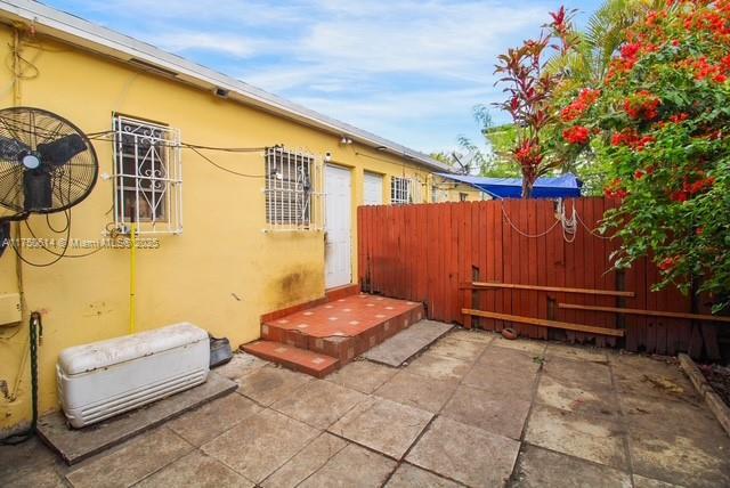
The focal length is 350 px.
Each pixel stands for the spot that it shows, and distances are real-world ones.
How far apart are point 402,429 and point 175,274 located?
9.19 ft

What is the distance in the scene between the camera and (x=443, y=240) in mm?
5664

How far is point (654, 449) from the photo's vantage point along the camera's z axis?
2.46 meters

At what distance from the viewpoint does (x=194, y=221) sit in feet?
12.9

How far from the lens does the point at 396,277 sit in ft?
20.4

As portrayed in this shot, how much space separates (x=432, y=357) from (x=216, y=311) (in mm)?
2701

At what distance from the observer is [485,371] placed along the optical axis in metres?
3.87

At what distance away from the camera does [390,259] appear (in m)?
6.28

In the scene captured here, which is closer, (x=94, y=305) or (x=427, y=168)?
(x=94, y=305)

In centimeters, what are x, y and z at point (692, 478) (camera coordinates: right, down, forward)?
(205, 147, 216)

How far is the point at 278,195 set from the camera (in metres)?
5.08

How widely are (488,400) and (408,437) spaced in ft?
3.24

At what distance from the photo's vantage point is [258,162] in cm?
468

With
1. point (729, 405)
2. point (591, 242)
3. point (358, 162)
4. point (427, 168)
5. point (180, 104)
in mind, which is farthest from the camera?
point (427, 168)

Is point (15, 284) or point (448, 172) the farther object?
point (448, 172)

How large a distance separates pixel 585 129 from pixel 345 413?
3384 millimetres

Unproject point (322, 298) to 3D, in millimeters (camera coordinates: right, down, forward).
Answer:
(-706, 894, 5711)

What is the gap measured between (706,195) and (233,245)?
4.38 m

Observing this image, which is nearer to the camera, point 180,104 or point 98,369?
point 98,369

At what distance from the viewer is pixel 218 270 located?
4.16 m

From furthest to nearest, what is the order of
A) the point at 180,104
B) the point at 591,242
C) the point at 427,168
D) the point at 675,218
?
the point at 427,168, the point at 591,242, the point at 180,104, the point at 675,218

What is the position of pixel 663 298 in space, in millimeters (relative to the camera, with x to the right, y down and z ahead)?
(3646, 662, 4230)

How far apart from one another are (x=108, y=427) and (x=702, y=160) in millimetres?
4928
